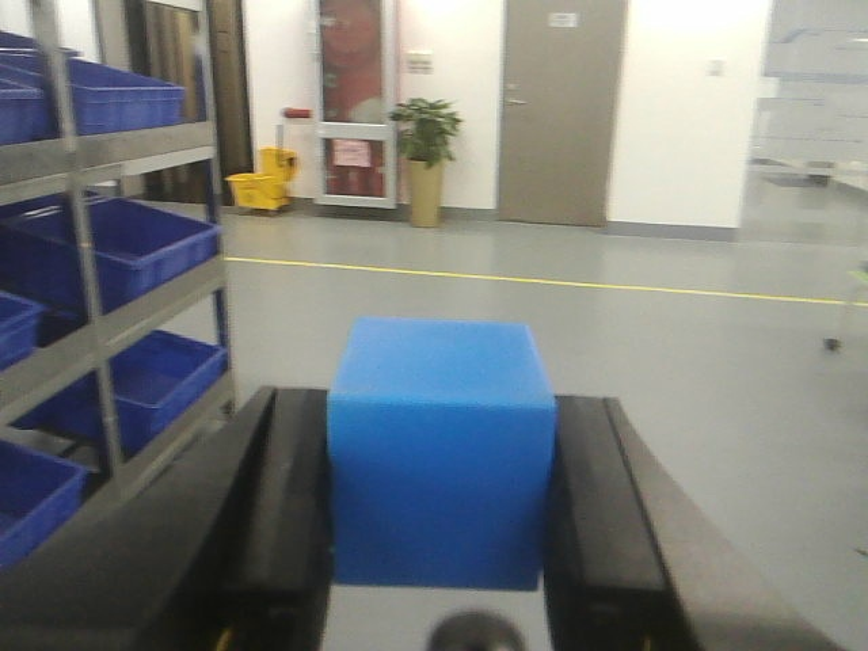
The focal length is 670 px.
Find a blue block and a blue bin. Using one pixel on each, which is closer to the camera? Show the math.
Blue block: pixel (441, 406), depth ≈ 9.6 cm
Blue bin: pixel (41, 484), depth ≈ 145.6 cm
Depths: 9.6 < 145.6
Answer: blue block
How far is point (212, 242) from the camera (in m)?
2.031
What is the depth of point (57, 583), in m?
0.063
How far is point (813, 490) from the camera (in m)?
1.911
